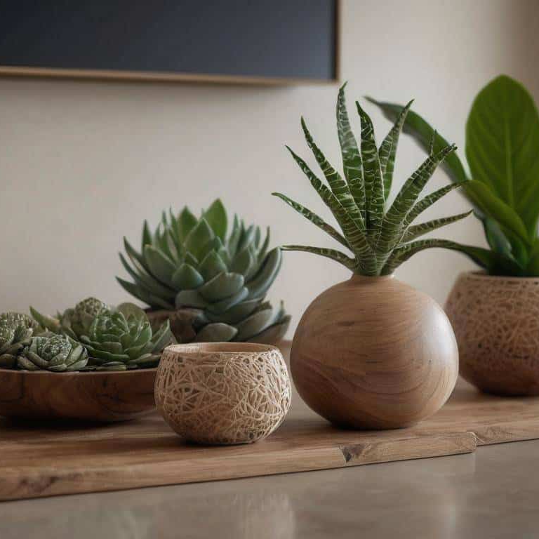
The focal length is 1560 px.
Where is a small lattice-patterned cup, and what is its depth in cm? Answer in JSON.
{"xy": [223, 391], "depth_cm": 125.5}
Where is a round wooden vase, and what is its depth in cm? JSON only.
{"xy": [374, 354], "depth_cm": 132.1}
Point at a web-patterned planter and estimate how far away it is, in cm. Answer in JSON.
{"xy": [526, 331], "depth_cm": 151.6}
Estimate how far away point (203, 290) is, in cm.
152.2
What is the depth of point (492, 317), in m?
1.530
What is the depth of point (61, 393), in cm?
131.5
